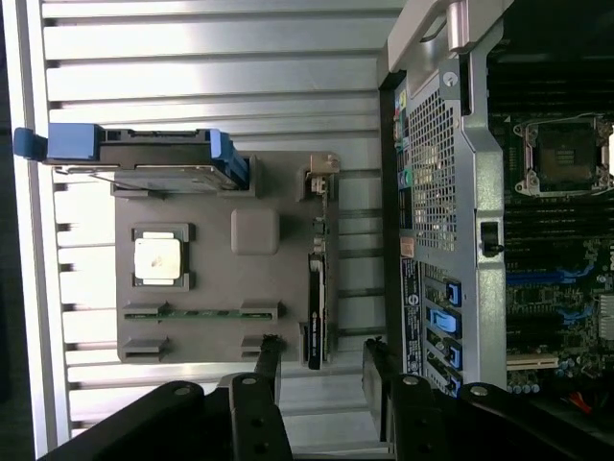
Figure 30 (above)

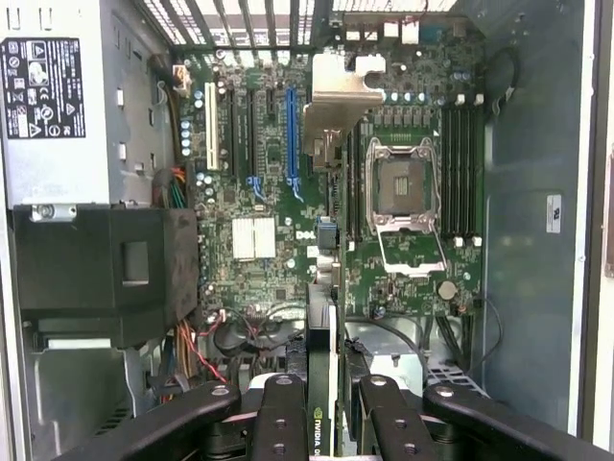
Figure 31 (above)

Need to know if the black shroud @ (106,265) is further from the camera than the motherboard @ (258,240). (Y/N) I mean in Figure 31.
N
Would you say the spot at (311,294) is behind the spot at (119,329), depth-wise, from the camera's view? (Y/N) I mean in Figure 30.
N
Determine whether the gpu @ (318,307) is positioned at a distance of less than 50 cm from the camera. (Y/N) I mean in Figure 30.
Y
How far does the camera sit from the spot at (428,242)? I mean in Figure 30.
About 29.3 cm
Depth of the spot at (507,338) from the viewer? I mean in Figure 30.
About 36.8 cm
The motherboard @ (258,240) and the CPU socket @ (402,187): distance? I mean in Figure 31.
About 16.3 cm
